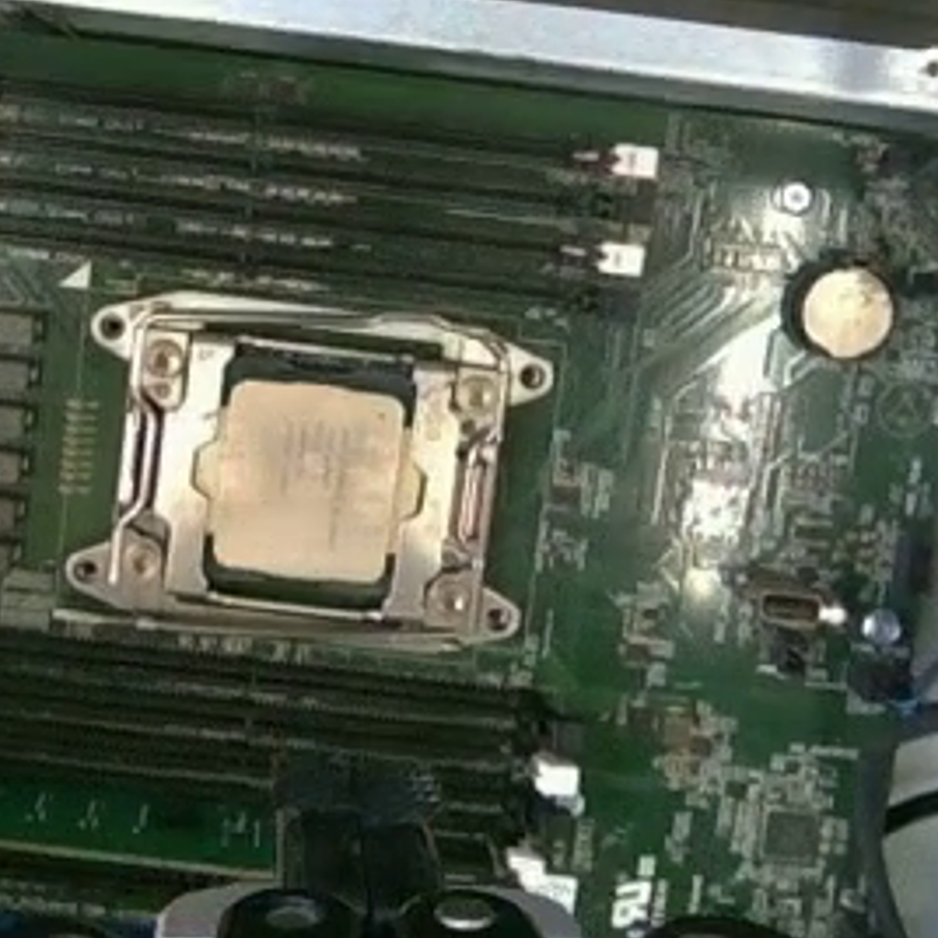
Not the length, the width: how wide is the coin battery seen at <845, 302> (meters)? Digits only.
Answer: 0.024
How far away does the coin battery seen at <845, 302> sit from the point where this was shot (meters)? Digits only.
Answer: 0.305
